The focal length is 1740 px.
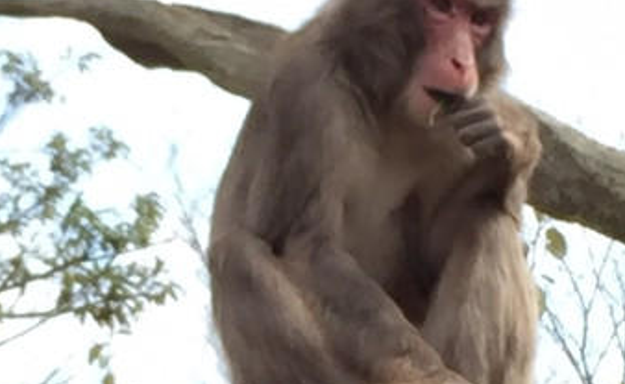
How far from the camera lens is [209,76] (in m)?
8.62

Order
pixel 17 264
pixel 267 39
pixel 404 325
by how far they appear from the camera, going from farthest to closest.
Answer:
pixel 17 264
pixel 267 39
pixel 404 325

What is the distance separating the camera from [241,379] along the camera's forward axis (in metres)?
5.04

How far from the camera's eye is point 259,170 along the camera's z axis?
525 centimetres

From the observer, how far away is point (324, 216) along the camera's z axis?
507cm

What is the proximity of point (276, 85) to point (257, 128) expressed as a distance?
6.9 inches

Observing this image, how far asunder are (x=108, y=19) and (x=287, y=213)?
3.63 m

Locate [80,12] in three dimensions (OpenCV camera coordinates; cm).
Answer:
(-113, -88, 849)

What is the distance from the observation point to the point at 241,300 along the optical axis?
4.93m

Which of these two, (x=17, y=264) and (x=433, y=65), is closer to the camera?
(x=433, y=65)

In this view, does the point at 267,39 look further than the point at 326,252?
Yes

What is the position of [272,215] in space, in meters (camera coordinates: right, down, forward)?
(-0.12, 0.07, 5.14)

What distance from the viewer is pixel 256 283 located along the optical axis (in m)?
4.90

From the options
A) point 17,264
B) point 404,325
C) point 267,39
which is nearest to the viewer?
point 404,325

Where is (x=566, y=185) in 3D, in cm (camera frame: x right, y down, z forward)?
(121, -3, 828)

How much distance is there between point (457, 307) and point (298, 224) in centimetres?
52

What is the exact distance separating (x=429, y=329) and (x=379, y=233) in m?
0.49

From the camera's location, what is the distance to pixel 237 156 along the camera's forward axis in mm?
5503

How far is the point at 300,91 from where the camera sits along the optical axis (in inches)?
205

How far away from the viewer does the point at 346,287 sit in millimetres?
4909

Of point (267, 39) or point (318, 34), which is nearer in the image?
point (318, 34)

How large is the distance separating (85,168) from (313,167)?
740 cm

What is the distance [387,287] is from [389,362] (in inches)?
29.6
